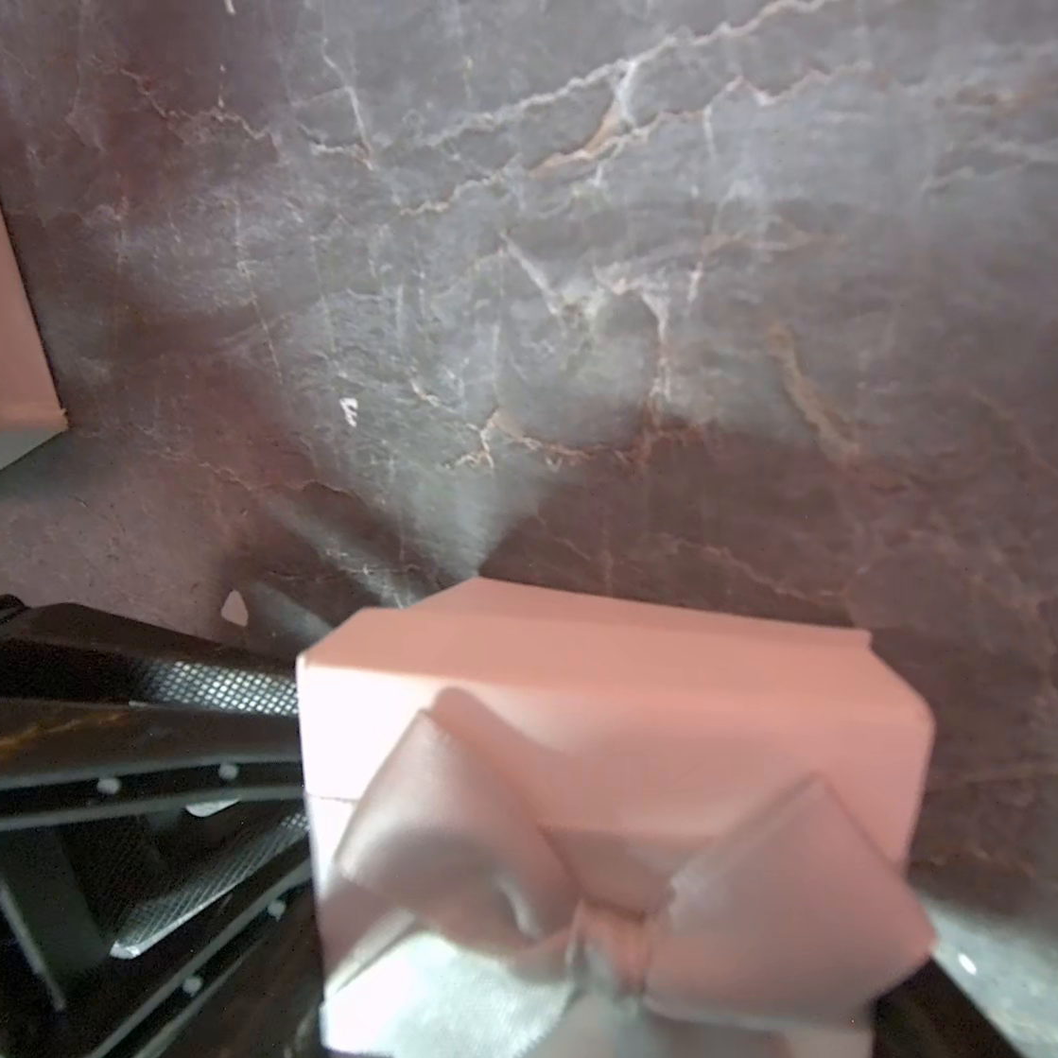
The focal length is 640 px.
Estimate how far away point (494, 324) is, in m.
0.119
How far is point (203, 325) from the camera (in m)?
0.146
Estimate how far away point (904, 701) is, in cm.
7.3
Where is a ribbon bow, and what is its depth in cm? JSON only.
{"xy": [787, 931], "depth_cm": 6.8}
